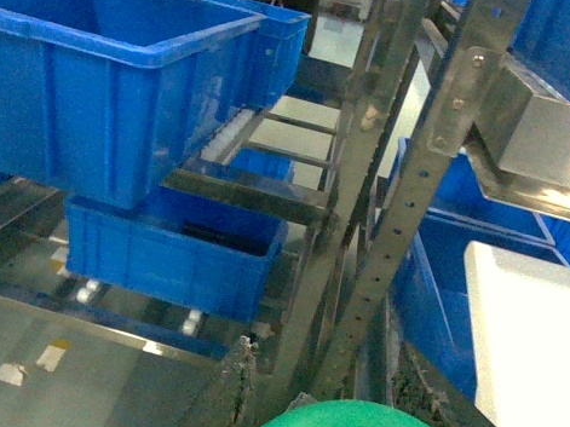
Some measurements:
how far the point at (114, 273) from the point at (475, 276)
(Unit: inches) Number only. 29.2
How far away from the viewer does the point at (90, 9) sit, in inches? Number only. 35.4
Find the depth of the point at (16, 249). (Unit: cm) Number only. 108.1
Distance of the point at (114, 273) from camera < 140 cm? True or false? True.
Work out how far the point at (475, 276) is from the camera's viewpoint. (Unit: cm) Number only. 51.7
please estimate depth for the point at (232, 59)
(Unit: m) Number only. 0.757
